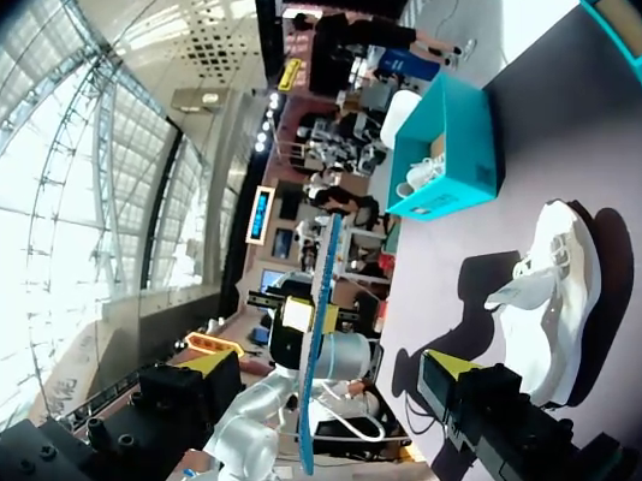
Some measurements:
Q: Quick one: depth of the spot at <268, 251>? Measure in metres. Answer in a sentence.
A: Its depth is about 6.97 m.
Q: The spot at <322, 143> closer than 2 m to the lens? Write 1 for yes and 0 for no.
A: 0
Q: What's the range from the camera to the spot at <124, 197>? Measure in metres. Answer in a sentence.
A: I'd estimate 3.95 m.
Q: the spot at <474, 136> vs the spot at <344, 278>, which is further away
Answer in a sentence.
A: I think the spot at <344, 278>.
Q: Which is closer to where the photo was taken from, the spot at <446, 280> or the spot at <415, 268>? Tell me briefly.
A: Looks like the spot at <446, 280>.
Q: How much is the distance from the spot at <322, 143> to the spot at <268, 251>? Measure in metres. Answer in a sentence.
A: The distance is about 3.43 m.
